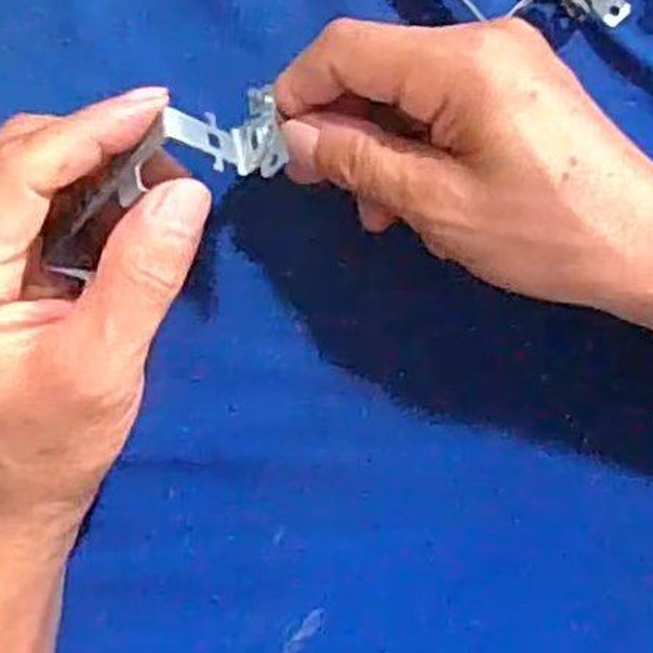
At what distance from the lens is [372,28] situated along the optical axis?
0.813 feet

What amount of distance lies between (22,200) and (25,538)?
10.5 centimetres

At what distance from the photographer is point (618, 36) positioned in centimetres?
29.9

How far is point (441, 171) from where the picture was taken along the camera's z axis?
24.8 cm

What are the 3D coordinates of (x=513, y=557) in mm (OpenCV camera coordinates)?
(76, 90, 361)

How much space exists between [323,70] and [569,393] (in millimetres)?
170

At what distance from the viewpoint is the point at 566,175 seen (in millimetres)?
235

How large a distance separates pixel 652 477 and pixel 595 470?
0.071 ft

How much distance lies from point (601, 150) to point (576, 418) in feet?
0.461

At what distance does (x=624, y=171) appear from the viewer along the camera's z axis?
24.0 centimetres

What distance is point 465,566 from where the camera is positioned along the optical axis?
1.207 ft

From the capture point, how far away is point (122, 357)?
256mm

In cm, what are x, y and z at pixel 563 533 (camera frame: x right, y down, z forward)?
(9.5, 8.0, 35.3)

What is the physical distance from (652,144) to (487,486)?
0.153 meters

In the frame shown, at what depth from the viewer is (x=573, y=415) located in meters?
0.348

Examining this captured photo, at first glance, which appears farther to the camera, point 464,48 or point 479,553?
point 479,553

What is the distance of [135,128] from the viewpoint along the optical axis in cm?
25.6

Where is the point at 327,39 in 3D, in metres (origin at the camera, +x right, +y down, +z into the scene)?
(0.001, -0.087, 0.253)
